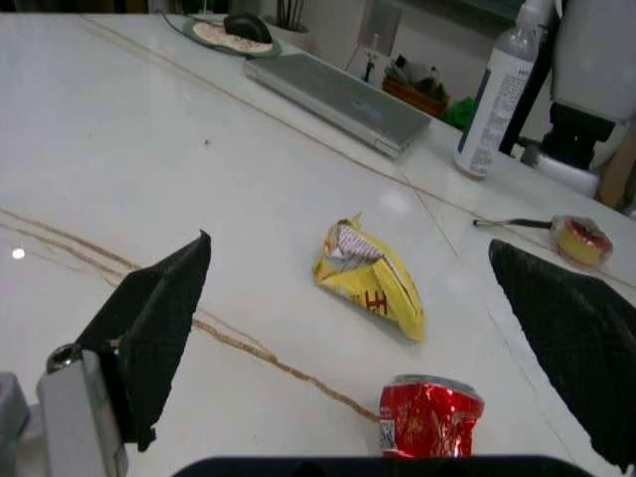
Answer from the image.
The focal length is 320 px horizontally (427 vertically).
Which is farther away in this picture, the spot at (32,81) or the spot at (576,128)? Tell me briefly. the spot at (576,128)
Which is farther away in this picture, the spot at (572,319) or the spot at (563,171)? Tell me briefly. the spot at (563,171)
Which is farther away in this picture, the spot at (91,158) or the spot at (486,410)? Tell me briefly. the spot at (91,158)
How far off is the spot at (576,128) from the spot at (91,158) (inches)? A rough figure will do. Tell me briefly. The distance is about 31 inches.
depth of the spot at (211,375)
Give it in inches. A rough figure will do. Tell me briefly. Estimated at 8 inches.
